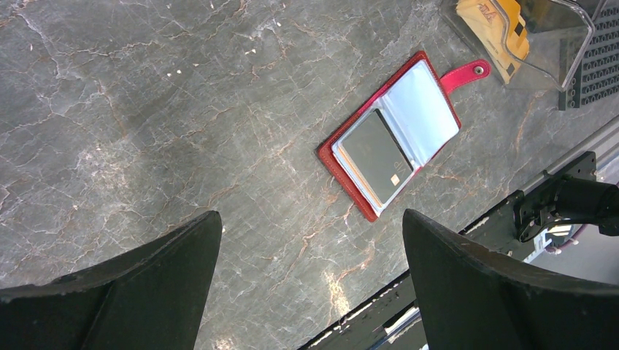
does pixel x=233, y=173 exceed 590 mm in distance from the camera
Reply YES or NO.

NO

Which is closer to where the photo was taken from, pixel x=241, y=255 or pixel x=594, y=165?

pixel x=241, y=255

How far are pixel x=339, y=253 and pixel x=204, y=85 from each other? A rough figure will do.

206 mm

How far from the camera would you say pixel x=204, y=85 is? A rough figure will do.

244 mm

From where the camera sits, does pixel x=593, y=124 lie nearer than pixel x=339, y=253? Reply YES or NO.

NO

